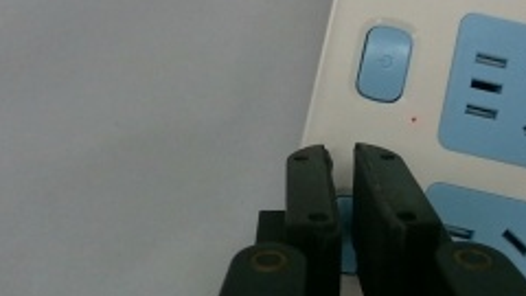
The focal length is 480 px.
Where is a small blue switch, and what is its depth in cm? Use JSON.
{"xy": [384, 62], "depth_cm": 11.5}
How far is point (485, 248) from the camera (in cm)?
7.2
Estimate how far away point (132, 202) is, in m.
0.143
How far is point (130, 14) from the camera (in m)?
0.147
